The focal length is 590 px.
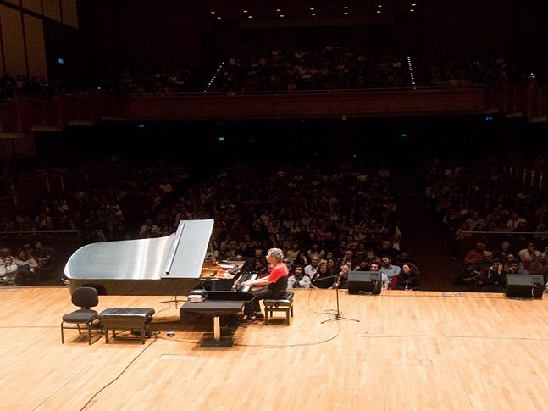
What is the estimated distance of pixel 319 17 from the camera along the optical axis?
22.3 m

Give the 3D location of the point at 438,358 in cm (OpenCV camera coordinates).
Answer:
(175, 163, 637)

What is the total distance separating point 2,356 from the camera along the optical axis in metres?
6.64

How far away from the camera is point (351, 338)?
23.0 ft

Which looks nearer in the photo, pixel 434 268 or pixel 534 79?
pixel 434 268

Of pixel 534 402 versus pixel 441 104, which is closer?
pixel 534 402

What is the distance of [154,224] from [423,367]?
8358 millimetres

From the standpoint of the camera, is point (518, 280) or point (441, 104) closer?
point (518, 280)

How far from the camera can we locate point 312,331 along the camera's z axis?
23.9 ft

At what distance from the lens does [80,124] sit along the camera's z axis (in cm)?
1670

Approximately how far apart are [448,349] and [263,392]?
2.24m

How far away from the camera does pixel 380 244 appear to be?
11.8m

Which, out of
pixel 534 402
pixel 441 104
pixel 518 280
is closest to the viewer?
pixel 534 402

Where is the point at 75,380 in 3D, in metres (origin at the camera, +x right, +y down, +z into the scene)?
(-2.01, 1.77, 5.99)

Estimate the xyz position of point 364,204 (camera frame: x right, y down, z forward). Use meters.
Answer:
(2.10, -0.02, 13.85)

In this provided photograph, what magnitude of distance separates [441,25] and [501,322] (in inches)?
634

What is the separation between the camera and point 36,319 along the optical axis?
26.1 ft

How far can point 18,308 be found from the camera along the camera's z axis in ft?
27.8

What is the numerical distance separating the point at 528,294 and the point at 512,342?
71.0 inches

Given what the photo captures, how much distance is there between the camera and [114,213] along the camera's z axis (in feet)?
46.3

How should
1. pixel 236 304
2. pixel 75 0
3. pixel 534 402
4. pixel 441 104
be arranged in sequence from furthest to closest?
pixel 75 0 → pixel 441 104 → pixel 236 304 → pixel 534 402

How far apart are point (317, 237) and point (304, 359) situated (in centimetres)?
559

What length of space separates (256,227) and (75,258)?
509cm
